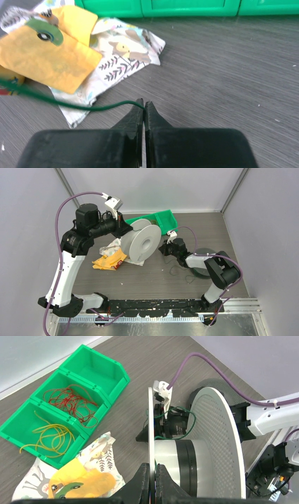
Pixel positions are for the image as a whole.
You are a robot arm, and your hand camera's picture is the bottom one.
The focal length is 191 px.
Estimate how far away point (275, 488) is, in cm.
63.3
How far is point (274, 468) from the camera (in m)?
0.55
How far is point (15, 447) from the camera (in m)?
0.53
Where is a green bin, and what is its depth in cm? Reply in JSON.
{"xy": [113, 378], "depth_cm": 66.0}
